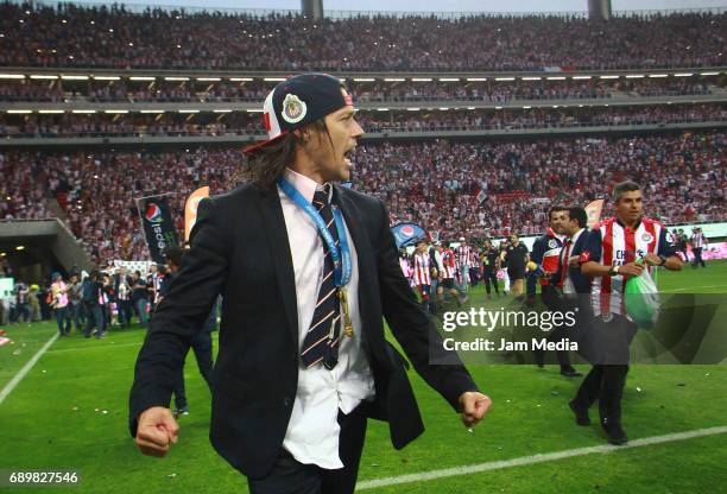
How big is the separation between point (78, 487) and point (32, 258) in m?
39.4

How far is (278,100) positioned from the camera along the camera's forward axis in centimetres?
229

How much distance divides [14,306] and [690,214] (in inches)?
1384

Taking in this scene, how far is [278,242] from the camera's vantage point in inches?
84.7

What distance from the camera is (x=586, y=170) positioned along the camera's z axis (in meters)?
48.9

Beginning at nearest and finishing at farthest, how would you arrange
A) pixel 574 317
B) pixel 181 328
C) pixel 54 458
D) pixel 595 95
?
pixel 181 328 → pixel 574 317 → pixel 54 458 → pixel 595 95

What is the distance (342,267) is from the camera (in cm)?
223

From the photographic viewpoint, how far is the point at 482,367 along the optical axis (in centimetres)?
985

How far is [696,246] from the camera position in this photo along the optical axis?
2769 cm

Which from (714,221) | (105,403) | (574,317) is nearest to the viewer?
(574,317)

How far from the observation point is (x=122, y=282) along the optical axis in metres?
20.2

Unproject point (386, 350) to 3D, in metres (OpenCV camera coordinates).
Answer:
(0.08, 0.36, 2.32)

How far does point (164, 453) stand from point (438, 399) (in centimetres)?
635

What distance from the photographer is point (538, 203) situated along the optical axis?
4272 cm

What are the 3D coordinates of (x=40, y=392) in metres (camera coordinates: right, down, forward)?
(-4.79, 2.16, 10.02)

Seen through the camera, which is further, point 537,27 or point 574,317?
point 537,27

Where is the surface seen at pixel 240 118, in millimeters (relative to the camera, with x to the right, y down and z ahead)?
(-8825, -9251, 48438)

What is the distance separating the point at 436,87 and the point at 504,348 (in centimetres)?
5240

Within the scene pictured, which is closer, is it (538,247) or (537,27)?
(538,247)

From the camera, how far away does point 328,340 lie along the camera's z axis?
2.18m

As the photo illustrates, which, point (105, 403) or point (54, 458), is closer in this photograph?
point (54, 458)

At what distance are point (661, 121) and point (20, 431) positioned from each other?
55.7 metres

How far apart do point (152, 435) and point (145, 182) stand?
3943 cm
